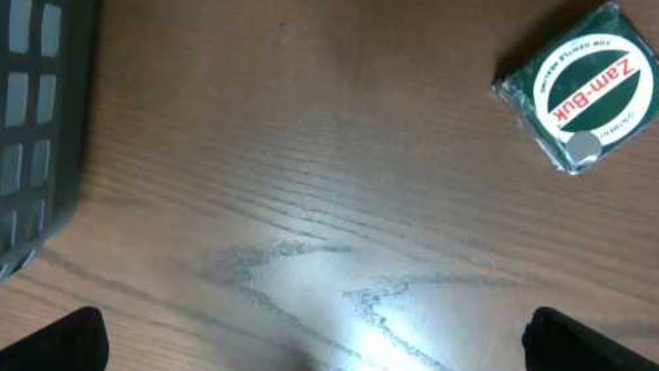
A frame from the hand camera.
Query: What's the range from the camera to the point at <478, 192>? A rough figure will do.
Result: 26 cm
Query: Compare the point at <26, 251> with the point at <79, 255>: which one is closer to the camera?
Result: the point at <26, 251>
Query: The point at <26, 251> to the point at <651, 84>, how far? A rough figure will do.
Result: 35 cm
